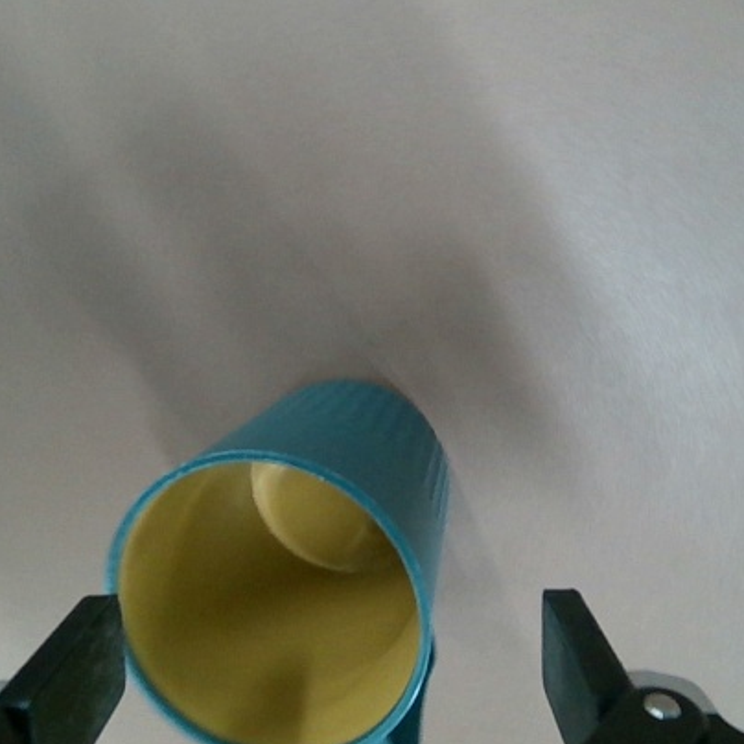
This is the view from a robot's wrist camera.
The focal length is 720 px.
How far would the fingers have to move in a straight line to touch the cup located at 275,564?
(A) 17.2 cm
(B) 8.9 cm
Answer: (B)
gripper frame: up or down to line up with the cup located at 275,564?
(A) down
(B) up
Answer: (A)
